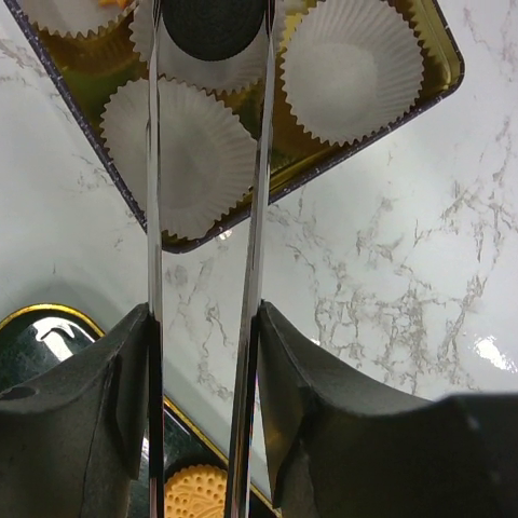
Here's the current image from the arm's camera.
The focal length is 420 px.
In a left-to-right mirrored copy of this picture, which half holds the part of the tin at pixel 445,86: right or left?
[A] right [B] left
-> [B] left
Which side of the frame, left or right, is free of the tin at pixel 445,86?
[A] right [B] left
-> [B] left
